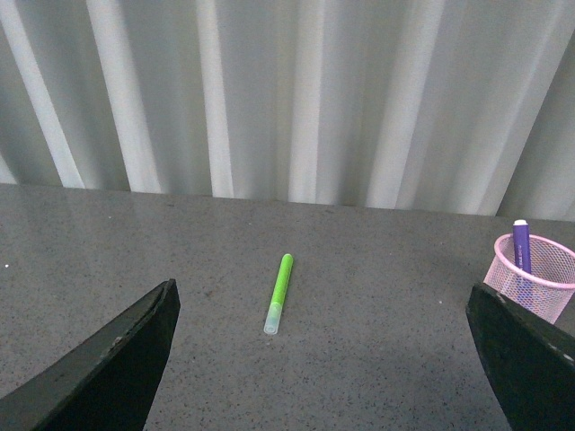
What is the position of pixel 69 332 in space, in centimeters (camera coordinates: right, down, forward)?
(-24.2, 12.5, 39.5)

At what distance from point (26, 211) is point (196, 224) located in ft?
0.986

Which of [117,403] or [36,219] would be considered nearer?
[117,403]

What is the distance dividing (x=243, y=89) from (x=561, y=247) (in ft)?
1.596

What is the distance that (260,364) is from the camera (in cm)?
37.2

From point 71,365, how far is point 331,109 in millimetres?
560

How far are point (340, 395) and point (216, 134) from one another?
44.5 centimetres

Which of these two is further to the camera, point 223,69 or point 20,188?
point 20,188

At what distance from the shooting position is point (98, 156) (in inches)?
26.85

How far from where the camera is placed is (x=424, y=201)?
695 mm

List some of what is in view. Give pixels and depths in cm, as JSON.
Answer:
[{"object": "cup", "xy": [538, 279], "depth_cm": 36.1}]

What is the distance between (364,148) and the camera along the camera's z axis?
0.638 m

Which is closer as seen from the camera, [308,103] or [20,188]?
[308,103]

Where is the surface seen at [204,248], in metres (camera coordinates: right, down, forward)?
(-0.125, 0.042, 0.542)

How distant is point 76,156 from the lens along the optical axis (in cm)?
64.8

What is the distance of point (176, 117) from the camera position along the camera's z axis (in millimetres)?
637

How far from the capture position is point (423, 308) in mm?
451

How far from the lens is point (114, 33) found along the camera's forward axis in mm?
521
